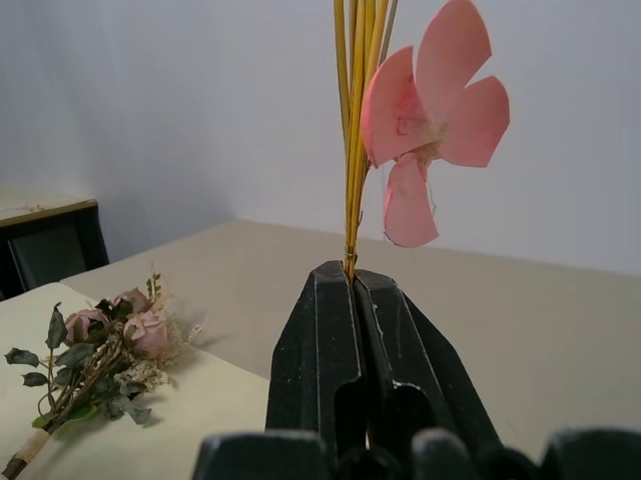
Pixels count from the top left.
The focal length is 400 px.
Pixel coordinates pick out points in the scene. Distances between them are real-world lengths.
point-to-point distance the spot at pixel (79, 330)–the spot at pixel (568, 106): 0.637 meters.
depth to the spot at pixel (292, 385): 0.061 meters.
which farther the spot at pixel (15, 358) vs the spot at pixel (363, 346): The spot at pixel (15, 358).
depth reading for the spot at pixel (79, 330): 0.380 meters.
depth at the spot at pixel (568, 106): 0.517 meters.
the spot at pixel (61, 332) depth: 0.358 meters.
